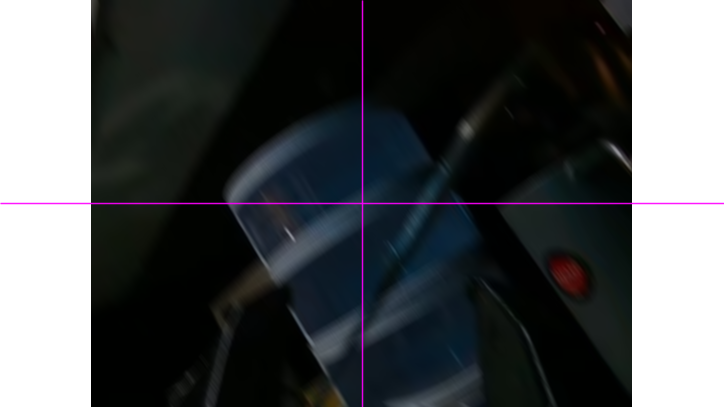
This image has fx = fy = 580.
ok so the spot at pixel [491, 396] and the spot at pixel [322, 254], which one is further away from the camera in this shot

spot at pixel [322, 254]

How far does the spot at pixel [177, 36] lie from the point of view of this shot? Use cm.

63.8

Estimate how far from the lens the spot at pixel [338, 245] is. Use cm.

58.5

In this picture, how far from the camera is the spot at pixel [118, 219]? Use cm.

100.9

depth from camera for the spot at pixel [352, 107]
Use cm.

62.2

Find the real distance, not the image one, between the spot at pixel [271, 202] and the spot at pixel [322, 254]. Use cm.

7.8

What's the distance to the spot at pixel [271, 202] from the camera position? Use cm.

59.9

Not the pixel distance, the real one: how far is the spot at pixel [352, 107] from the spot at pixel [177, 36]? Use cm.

21.6

